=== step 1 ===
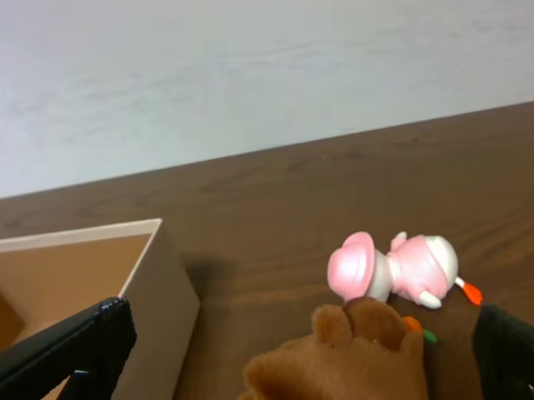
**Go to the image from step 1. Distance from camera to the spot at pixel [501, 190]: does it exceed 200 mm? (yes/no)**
yes

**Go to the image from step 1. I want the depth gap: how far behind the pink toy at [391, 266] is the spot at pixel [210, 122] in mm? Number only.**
313

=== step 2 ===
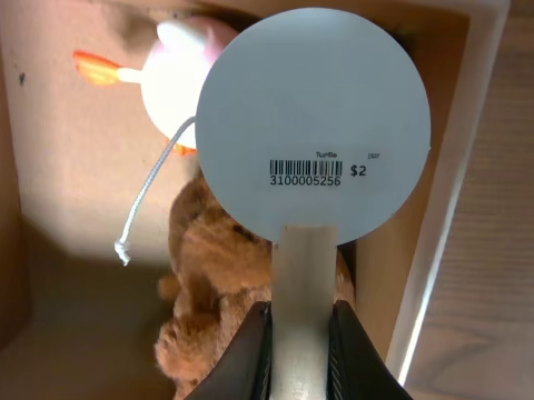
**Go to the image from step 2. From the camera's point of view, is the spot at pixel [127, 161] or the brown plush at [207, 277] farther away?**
spot at pixel [127, 161]

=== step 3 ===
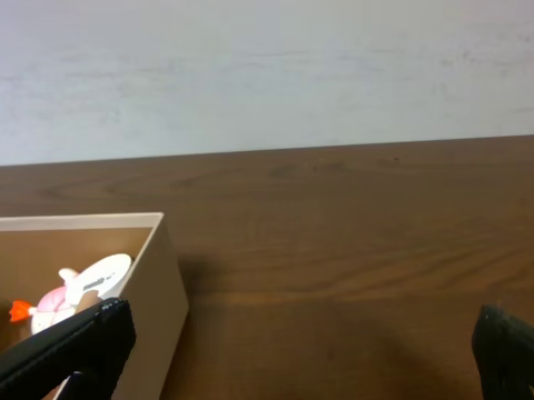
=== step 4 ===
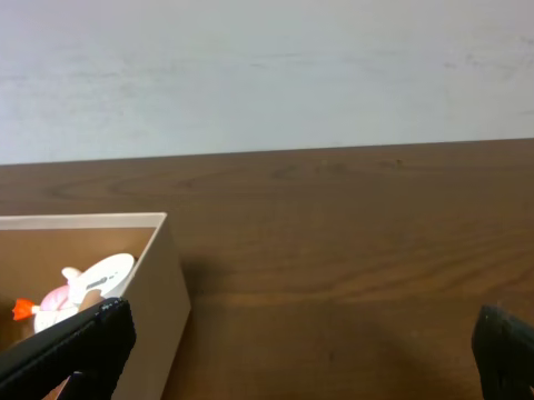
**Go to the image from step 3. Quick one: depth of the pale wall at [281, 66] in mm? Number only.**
553

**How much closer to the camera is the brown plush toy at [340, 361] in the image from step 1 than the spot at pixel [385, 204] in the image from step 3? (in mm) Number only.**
271

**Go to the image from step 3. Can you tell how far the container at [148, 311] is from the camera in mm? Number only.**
243

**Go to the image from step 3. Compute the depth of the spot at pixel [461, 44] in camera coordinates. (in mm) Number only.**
528

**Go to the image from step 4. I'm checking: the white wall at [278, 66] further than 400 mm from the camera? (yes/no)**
yes

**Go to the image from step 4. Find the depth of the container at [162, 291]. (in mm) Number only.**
266

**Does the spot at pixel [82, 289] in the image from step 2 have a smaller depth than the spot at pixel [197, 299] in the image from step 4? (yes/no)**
yes

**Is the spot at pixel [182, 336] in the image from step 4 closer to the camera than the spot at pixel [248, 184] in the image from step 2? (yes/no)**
no

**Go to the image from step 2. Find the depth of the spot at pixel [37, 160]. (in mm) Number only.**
201

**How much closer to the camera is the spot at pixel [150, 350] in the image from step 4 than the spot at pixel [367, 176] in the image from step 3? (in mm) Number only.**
275

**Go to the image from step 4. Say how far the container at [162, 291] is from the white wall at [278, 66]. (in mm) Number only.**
405

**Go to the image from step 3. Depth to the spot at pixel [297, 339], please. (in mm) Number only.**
294

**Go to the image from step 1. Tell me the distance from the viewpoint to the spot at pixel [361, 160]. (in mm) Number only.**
529

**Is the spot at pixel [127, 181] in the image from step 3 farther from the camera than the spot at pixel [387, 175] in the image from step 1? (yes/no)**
yes

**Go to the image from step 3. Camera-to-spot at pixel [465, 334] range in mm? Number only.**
279

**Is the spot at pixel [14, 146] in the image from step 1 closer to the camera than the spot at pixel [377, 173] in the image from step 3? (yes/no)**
no

